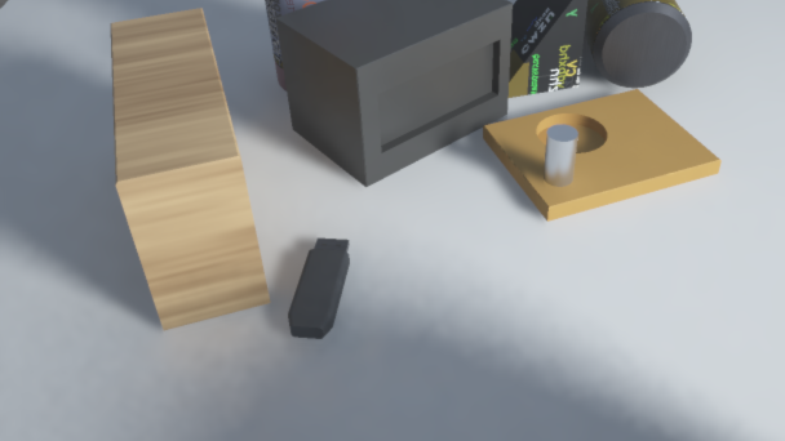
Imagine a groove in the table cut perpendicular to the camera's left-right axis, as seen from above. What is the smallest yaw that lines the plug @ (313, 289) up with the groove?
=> Roughly 11 degrees.
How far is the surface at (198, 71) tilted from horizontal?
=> Roughly 0 degrees.
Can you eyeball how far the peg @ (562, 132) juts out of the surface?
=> Roughly 0.025 m.
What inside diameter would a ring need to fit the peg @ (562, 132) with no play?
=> Roughly 0.014 m.
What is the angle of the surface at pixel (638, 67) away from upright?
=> Roughly 0 degrees.
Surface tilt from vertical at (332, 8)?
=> Roughly 90 degrees.
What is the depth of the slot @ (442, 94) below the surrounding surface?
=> Roughly 0.005 m.
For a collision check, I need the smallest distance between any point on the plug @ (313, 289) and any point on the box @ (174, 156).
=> Roughly 0.011 m.
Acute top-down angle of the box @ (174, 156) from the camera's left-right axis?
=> Roughly 73 degrees.
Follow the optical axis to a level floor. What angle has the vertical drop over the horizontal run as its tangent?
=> Roughly 41 degrees.
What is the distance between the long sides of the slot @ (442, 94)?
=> Roughly 0.033 m.
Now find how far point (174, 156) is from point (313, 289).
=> Roughly 0.078 m.
